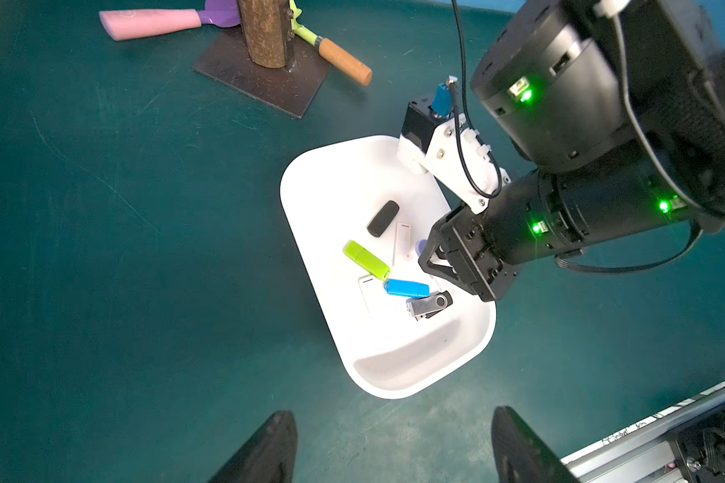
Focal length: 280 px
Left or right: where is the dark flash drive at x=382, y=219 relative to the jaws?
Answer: Left.
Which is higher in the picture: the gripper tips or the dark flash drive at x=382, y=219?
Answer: The dark flash drive at x=382, y=219.
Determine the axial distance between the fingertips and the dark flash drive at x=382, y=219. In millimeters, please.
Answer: 249 millimeters.
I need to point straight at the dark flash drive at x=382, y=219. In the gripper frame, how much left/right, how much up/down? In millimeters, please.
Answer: 17 millimeters to the left / 39 millimeters down.
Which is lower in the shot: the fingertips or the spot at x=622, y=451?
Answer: The spot at x=622, y=451.
